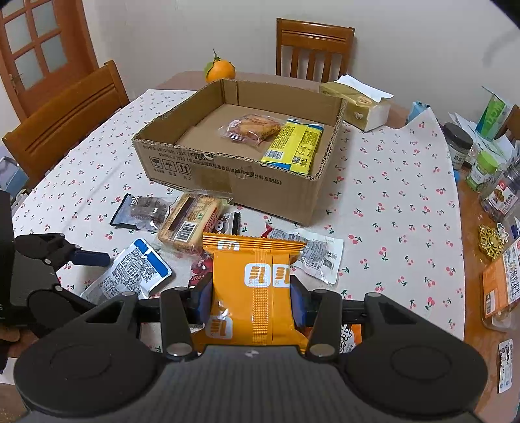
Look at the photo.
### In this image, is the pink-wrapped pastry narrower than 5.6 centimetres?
No.

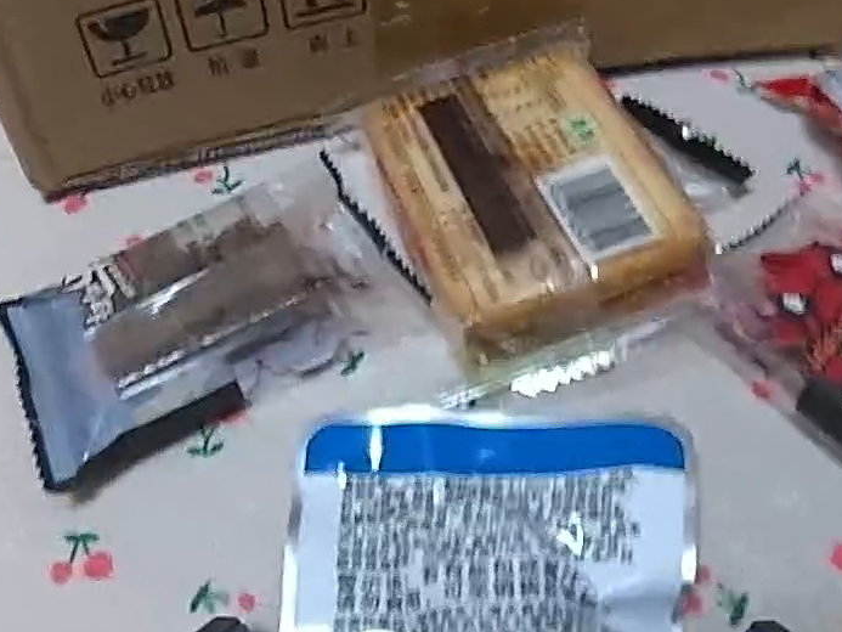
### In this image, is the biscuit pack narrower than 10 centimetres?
Yes.

